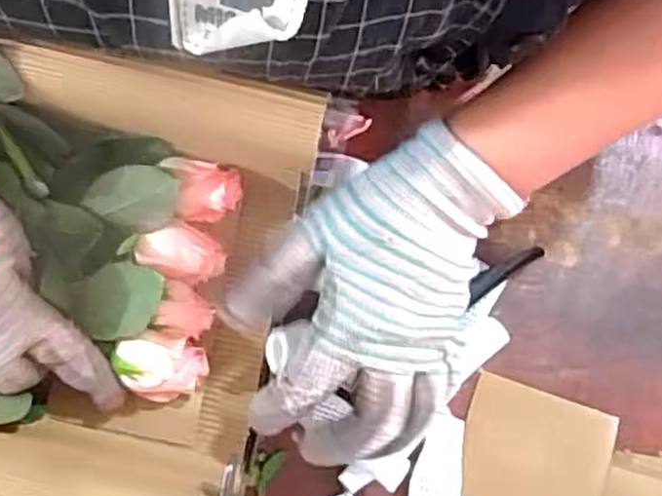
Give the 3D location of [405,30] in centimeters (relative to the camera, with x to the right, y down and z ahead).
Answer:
(2.4, -7.2, 23.7)

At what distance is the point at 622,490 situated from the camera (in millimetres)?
423

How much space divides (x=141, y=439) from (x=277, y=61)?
0.744 feet

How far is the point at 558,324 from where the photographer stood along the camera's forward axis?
0.464 metres

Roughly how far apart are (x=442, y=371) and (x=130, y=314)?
152mm

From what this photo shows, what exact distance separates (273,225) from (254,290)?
0.253ft

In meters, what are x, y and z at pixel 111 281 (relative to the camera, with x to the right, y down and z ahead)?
(-0.110, 0.016, 0.360)

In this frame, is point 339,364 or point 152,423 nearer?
point 339,364

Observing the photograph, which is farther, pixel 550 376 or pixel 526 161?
pixel 550 376

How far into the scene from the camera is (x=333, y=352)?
313mm

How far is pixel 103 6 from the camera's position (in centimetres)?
22.0

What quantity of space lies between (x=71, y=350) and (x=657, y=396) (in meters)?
0.340

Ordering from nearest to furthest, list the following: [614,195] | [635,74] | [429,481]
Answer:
[635,74]
[429,481]
[614,195]

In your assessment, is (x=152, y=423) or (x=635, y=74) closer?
(x=635, y=74)

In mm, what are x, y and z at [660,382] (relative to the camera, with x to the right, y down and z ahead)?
(197, 80, 458)

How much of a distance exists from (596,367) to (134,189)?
0.970 ft

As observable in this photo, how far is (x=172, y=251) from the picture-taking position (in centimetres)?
36.7

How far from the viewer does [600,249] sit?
47.1 cm

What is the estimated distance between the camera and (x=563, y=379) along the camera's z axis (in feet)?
1.494

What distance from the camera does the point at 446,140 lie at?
314mm

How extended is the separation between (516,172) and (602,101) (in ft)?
0.150

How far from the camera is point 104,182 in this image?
0.363m

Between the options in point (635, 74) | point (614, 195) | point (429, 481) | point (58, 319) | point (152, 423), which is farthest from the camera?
point (614, 195)
